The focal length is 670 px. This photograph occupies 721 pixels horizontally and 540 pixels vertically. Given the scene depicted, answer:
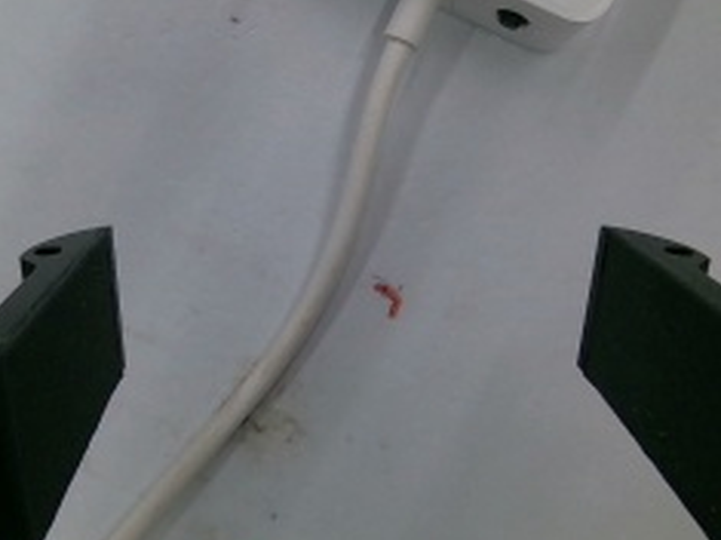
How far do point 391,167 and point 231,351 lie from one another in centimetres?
7.2

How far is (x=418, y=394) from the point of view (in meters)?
0.203

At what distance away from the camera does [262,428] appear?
0.660 ft

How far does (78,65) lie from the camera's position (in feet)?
0.618

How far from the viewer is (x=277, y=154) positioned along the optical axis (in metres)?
0.194

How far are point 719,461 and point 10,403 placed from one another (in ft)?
0.268

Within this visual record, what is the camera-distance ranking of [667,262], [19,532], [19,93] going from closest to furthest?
[19,532] → [667,262] → [19,93]

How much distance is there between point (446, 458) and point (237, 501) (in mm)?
65

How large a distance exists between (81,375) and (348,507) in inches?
5.24

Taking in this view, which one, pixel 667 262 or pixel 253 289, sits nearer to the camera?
pixel 667 262

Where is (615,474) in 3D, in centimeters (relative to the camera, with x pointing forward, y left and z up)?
(20.8, -7.6, -6.1)

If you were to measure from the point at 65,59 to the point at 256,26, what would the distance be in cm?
5.7

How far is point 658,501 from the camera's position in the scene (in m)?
0.210

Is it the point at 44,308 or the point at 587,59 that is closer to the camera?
the point at 44,308

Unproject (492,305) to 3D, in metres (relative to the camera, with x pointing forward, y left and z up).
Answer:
(0.201, -0.038, -0.010)

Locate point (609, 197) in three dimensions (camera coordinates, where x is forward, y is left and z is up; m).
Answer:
(0.200, -0.071, 0.021)

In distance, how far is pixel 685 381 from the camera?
8.9cm

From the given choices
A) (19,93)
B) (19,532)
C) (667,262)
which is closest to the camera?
(19,532)

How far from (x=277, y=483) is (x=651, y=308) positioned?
0.455 feet

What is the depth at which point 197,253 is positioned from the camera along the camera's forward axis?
0.641ft

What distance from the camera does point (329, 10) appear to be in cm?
19.0

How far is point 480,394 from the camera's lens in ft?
0.668

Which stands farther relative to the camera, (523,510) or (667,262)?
(523,510)
